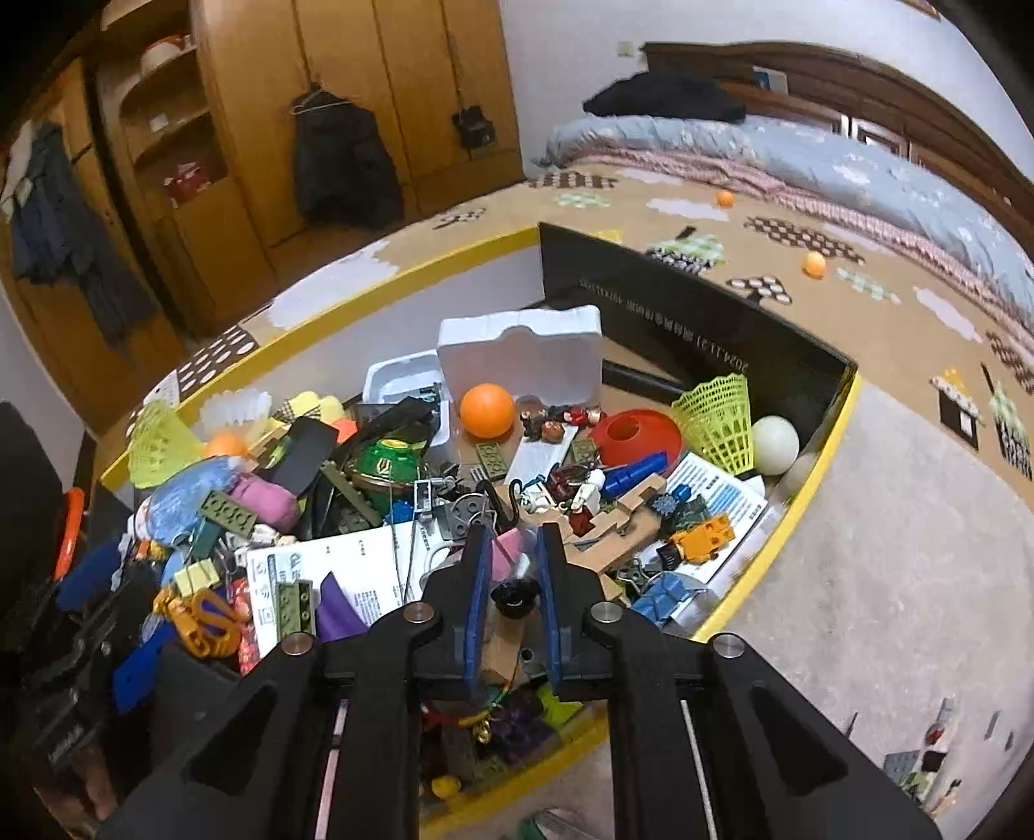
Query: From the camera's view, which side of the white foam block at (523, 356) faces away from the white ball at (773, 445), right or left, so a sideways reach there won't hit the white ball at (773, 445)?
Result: left
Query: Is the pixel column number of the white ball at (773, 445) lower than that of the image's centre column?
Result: no
